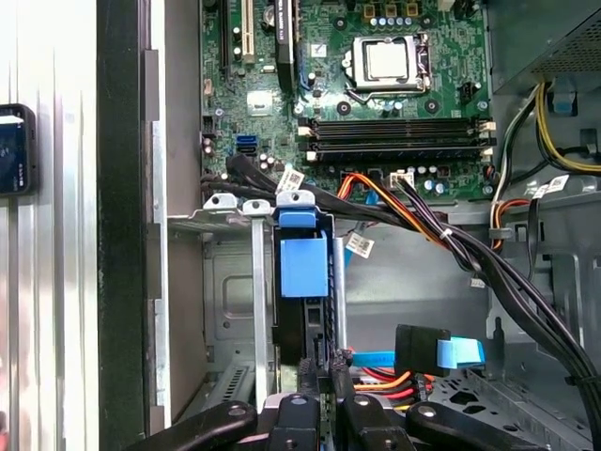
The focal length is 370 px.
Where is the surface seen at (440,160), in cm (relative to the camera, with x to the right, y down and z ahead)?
(11.8, -5.8, 31.1)

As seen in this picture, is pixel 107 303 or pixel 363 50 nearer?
pixel 107 303

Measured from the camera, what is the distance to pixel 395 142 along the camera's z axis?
0.308 meters

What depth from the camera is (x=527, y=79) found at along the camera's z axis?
11.82 inches

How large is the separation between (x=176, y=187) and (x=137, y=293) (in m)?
0.097

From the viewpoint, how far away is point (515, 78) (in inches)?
11.79

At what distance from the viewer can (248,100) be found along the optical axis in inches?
12.38

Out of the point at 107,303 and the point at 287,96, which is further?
the point at 287,96

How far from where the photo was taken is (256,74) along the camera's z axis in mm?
316

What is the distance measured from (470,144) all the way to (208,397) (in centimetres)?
28.1

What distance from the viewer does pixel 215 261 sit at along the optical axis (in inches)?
12.65

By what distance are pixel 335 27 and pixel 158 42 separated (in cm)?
20.4

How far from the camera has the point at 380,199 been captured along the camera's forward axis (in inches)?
10.73

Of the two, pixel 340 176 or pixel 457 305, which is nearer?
pixel 340 176

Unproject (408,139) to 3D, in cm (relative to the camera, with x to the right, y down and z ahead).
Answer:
(8.9, -7.5, 30.9)

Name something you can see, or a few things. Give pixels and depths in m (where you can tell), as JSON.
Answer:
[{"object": "nearby cables", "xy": [395, 362]}, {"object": "metal drive cage", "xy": [260, 310], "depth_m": 0.170}, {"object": "disk", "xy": [304, 283], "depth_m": 0.167}, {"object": "motherboard", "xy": [376, 85], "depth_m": 0.313}]

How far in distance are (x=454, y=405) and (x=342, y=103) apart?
0.249 metres

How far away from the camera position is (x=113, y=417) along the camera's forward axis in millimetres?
148
